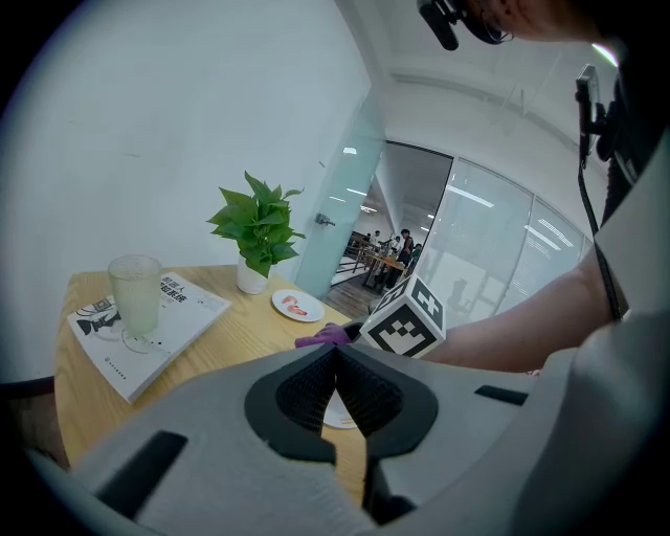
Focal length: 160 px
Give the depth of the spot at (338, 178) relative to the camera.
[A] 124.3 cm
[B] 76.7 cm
A
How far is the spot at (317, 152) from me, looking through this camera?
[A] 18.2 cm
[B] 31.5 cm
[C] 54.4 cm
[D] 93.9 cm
D
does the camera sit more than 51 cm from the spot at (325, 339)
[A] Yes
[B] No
B
